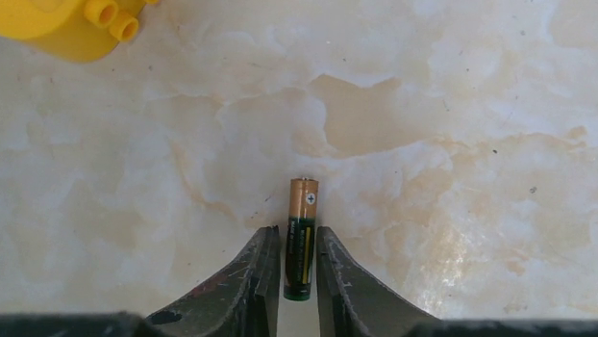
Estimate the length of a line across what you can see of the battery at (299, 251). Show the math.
Physical span ~ 4.3 cm
Edges: (296, 299), (305, 178)
Span in the image = sqrt((305 - 296)**2 + (299 - 178)**2) = 121 px
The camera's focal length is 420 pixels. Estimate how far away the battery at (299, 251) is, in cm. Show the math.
Depth = focal length * physical span / span in the image = 420 * 4.3 / 121 = 14.9 cm
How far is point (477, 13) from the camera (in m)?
0.148
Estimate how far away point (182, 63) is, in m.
0.148
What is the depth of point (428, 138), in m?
0.150
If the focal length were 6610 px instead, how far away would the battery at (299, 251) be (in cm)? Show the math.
Depth = focal length * physical span / span in the image = 6610 * 4.3 / 121 = 234.9 cm
